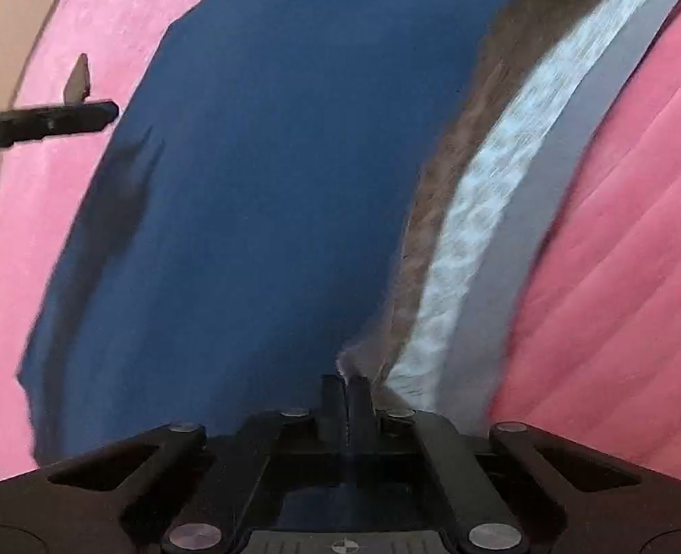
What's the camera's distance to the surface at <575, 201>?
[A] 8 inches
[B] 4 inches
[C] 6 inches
C
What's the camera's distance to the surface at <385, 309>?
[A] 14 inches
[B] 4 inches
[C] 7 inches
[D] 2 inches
C
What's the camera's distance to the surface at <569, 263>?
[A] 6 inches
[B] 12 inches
A
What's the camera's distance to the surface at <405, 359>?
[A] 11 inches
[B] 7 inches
B
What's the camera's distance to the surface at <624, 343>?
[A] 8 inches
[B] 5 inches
B
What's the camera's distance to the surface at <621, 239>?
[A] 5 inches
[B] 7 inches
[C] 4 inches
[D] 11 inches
A
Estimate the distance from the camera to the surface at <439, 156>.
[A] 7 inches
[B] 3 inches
A
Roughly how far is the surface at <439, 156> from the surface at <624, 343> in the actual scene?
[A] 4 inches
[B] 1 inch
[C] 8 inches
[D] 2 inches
A
